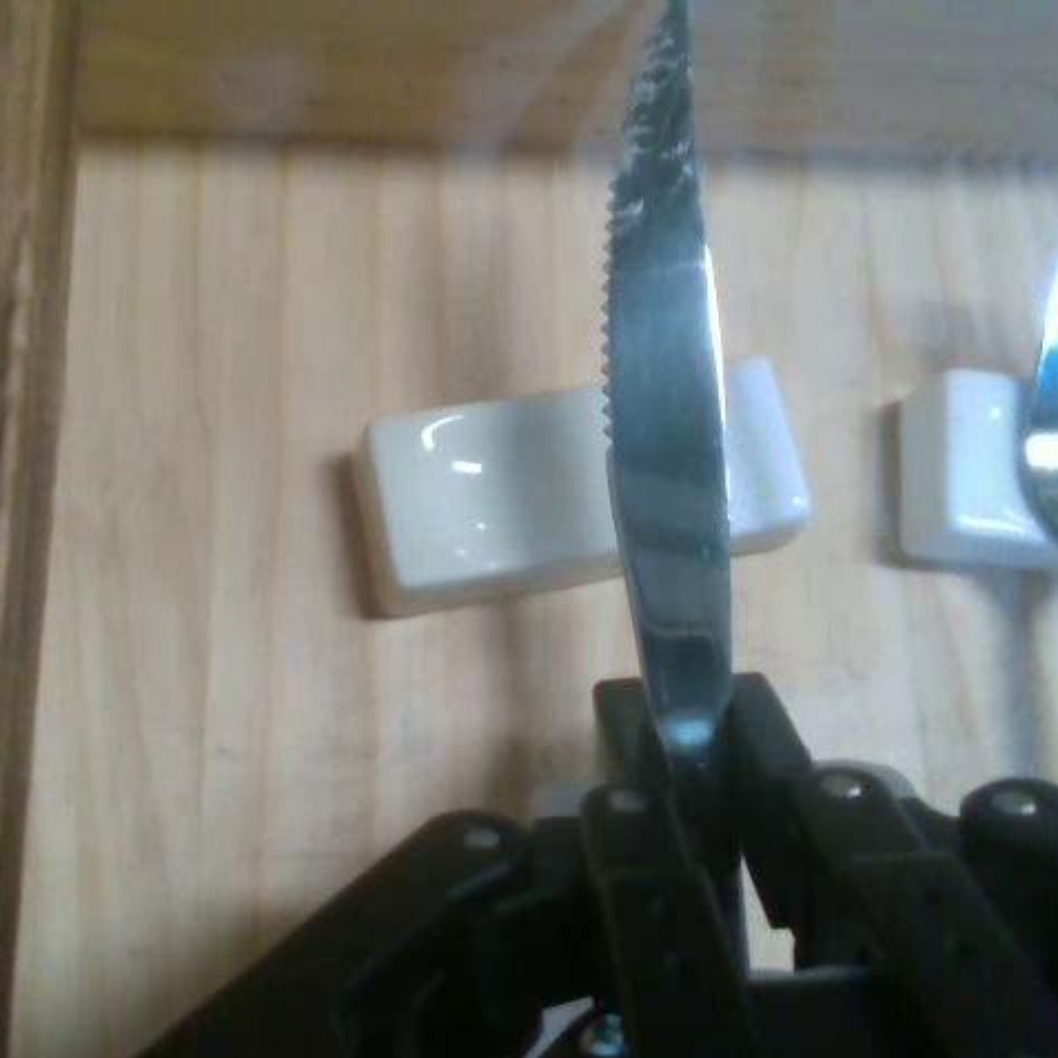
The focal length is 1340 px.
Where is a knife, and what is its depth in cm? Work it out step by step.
Position in the image: (659, 331)
Edges: (609, 401), (722, 395)
Apparent size = √((722 − 609)² + (401 − 395)²) = 113 px
Real size ≈ 1.3 cm
Depth = focal length × real size / apparent size = 1340 × 1.3 / 113 = 15.4 cm
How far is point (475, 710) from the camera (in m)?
0.24
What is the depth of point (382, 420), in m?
0.23
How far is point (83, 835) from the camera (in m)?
0.23
